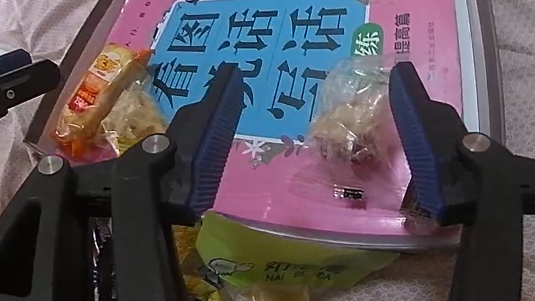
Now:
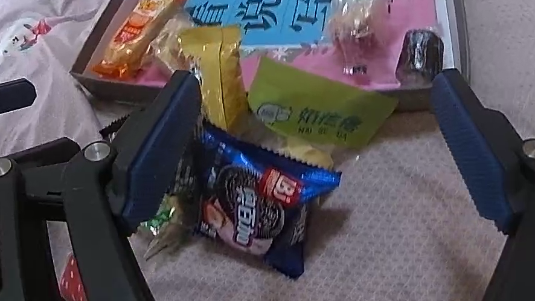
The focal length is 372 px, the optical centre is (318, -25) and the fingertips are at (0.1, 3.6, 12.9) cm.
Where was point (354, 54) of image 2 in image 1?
[347, 173]
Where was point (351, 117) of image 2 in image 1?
[334, 265]
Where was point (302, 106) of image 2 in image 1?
[267, 260]
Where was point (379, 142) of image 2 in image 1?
[372, 284]
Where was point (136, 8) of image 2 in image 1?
[93, 66]
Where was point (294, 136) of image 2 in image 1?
[261, 286]
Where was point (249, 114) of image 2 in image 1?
[200, 263]
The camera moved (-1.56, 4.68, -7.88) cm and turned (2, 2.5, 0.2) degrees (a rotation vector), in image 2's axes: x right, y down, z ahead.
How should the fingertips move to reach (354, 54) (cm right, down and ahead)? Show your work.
Match in image 1: (347, 173)
Lens distortion: too large to triangulate
Estimated depth ≈ 23.0 cm
Right of the camera = (x - centre x) × depth / focal length = (354 - 318) × 23.0 / 372 = 2.2 cm
Down from the camera = (y - centre y) × depth / focal length = (54 - (-25)) × 23.0 / 372 = 4.9 cm
Offset = (right, down, depth) - fingertips = (2.2, 4.9, 23.0) - (0.1, 3.6, 12.9) = (2.1, 1.3, 10.1) cm
Between the fingers? no
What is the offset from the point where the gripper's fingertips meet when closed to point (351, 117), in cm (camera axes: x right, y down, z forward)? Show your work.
Match in image 1: (334, 265)
Lens distortion: too large to triangulate
Estimated depth ≈ 19.5 cm
Right of the camera ≈ 1.8 cm
Down from the camera ≈ 7.9 cm
Offset = (right, down, depth) - fingertips = (1.8, 7.9, 19.5) - (0.1, 3.6, 12.9) = (1.7, 4.3, 6.6) cm
Between the fingers? no
